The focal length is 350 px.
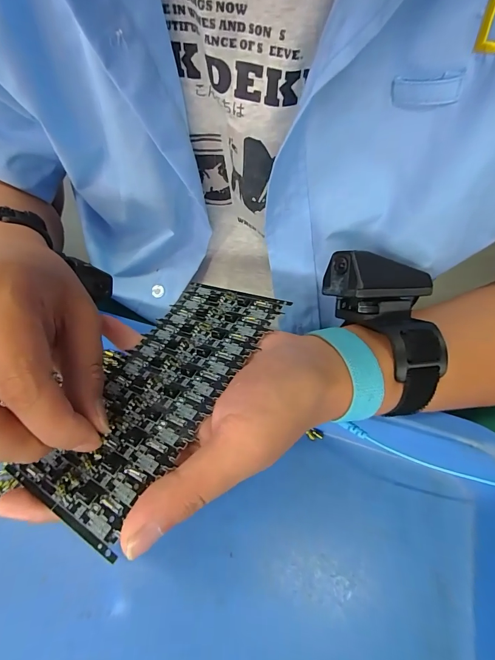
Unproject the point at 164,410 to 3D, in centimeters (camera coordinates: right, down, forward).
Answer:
(-4.5, 4.3, 18.3)

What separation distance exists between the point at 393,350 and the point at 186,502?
0.136 metres

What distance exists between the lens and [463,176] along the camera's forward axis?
7.78 inches

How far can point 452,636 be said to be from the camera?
7.88 inches

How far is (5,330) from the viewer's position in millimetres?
132

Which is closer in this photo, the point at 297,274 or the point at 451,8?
the point at 451,8

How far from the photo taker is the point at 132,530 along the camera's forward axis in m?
0.131

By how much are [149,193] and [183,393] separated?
160 mm

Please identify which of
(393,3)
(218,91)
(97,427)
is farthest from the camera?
(218,91)

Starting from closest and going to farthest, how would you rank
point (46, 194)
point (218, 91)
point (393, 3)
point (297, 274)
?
point (393, 3)
point (218, 91)
point (297, 274)
point (46, 194)

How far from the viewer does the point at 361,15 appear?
0.139 m

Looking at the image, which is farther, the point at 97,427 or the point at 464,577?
the point at 464,577

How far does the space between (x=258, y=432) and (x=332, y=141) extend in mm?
181

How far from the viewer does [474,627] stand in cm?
20.1

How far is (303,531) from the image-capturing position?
23.1 cm

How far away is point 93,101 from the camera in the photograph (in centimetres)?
23.9

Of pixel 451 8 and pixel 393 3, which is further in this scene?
pixel 451 8

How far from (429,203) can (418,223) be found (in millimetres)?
13

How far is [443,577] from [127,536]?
0.647ft

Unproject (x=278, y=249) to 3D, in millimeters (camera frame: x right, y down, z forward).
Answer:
(22, -61, 273)

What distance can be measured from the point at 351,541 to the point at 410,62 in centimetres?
27.3

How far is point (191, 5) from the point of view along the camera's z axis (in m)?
0.190

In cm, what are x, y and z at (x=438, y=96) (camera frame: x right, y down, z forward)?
(9.3, -11.6, 18.5)
